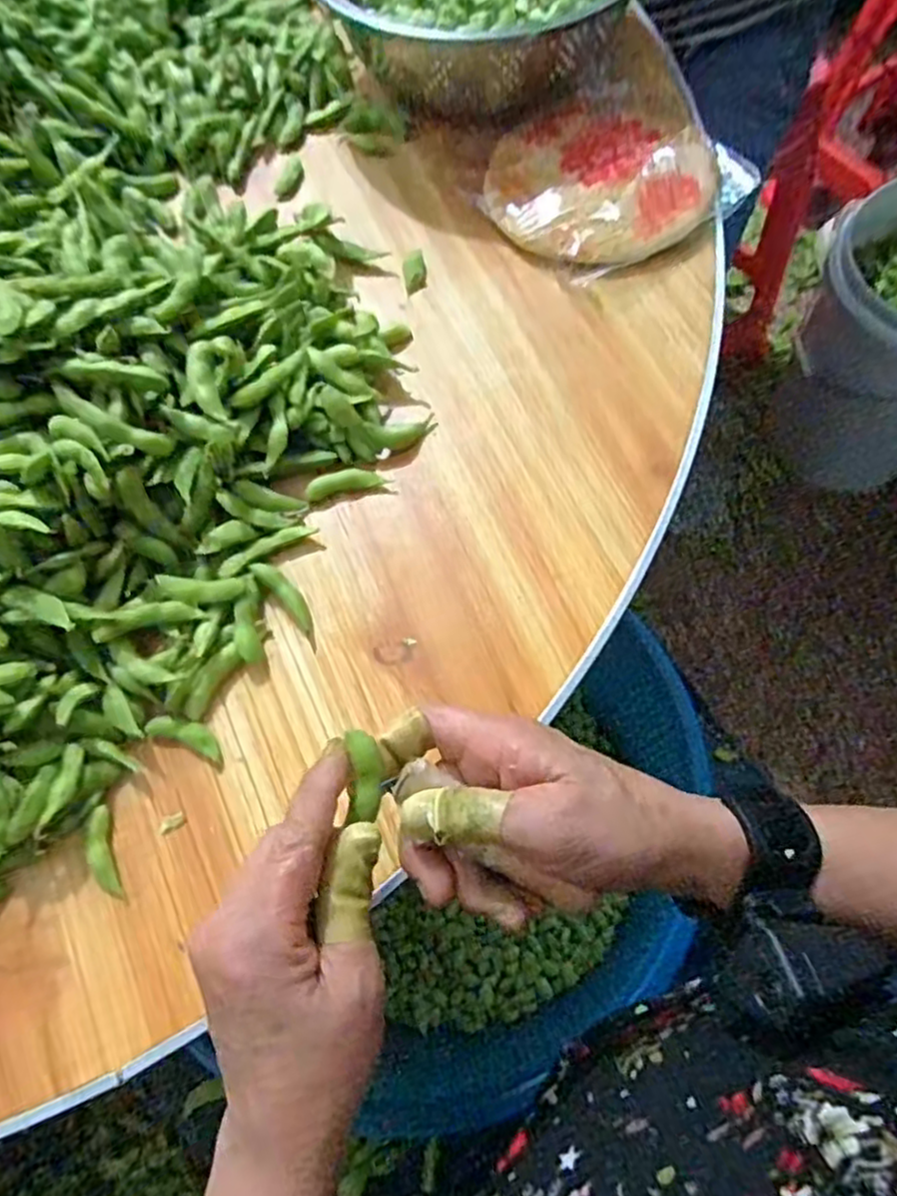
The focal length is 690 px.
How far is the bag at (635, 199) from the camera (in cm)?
45.2
